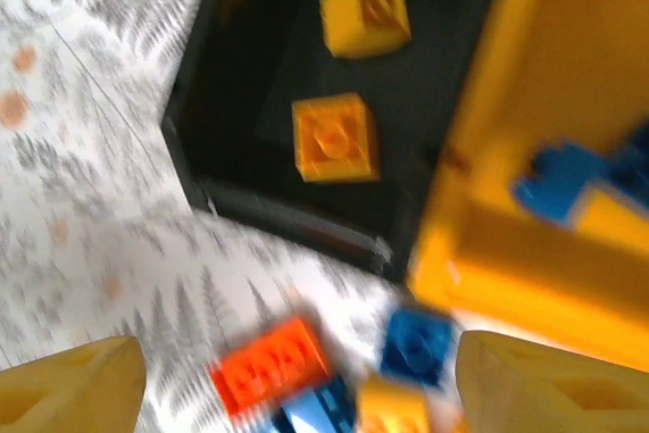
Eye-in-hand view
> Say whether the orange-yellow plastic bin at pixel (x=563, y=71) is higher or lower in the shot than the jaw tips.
higher
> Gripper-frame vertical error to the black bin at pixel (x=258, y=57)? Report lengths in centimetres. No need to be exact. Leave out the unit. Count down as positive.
-3
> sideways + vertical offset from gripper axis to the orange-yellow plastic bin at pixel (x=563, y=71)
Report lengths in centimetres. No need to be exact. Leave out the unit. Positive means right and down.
(13, -3)
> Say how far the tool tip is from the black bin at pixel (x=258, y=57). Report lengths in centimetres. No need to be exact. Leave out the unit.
18
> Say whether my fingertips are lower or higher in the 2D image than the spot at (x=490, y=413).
higher
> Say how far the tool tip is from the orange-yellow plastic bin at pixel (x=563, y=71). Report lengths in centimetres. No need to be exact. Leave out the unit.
20
